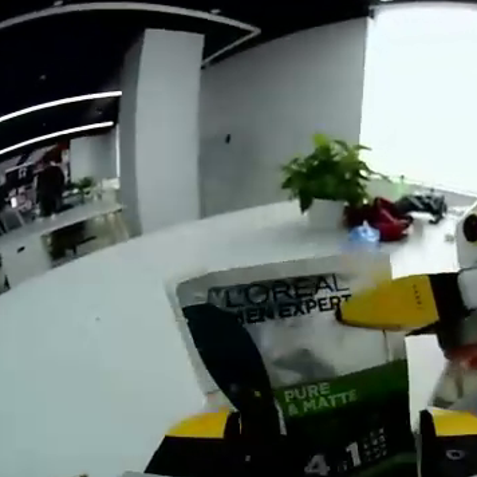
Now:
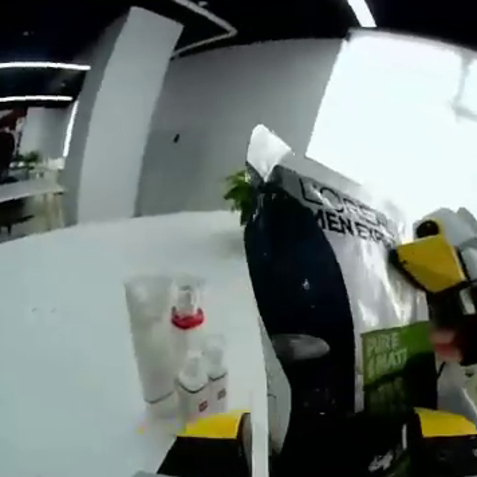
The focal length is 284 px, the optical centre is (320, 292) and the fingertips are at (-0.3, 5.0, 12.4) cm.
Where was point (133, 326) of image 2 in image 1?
[181, 324]
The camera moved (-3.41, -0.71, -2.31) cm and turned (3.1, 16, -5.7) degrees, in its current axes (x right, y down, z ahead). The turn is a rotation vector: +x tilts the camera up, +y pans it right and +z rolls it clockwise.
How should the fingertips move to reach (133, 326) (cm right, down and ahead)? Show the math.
Match in image 1: (181, 324)
Lens distortion: too large to triangulate
Depth by eye ~ 23.1 cm
Right of the camera ~ -18.2 cm
Down from the camera ~ 3.3 cm
Offset = (right, down, depth) - fingertips = (-18.2, 3.3, 23.1) - (-0.3, 5.0, 12.4) = (-17.9, -1.7, 10.7) cm
Between the fingers? no
